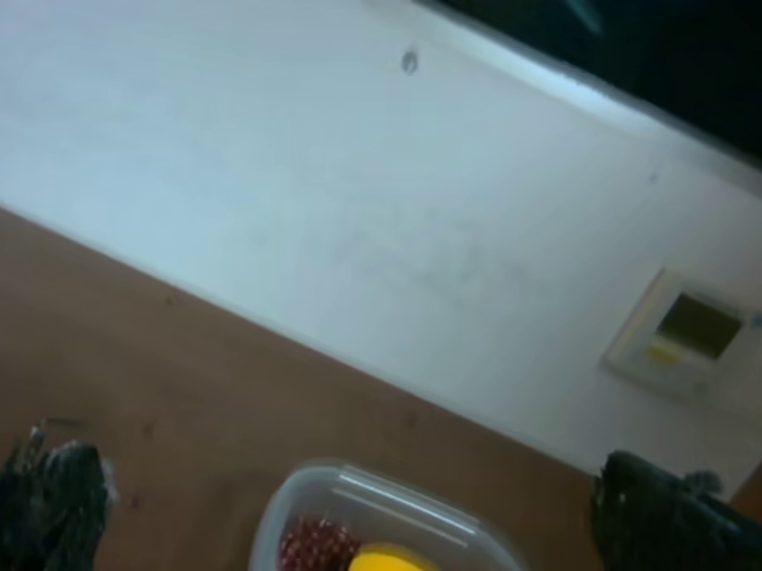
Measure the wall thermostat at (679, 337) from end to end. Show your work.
Actual size ≈ 13.6 cm
Edge pixels: (632, 315), (736, 364)
Size in the image = √((736 - 632)² + (364 - 315)²) = 115 px
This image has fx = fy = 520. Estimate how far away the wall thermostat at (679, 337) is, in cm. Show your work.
Depth = focal length × actual size / size in the image = 520 × 13.6 / 115 = 61.5 cm
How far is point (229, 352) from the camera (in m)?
0.533
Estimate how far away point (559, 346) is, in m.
0.595
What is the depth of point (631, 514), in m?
0.083
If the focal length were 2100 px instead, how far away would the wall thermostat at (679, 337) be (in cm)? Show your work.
Depth = focal length × actual size / size in the image = 2100 × 13.6 / 115 = 248.3 cm
